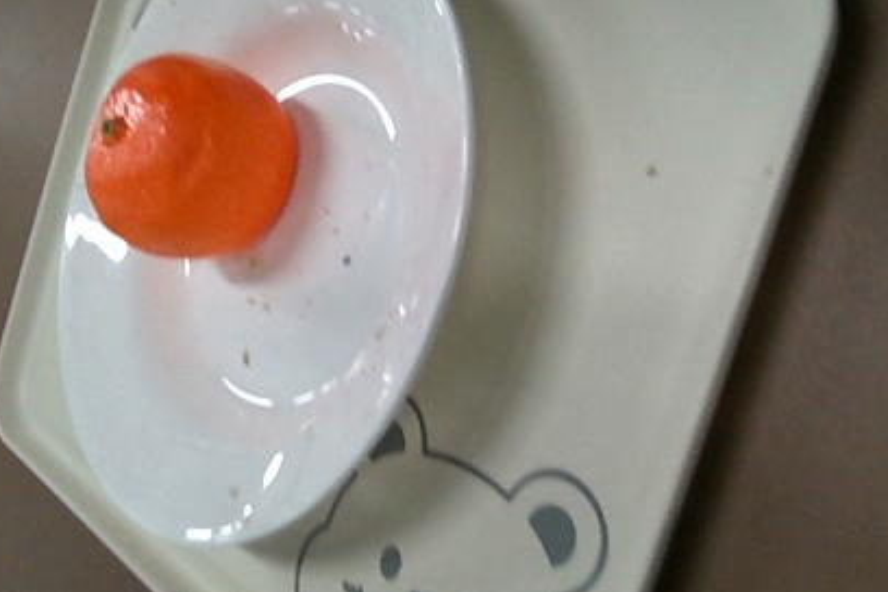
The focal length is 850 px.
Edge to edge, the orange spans 0.070 m.
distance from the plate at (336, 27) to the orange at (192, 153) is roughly 0.071 m
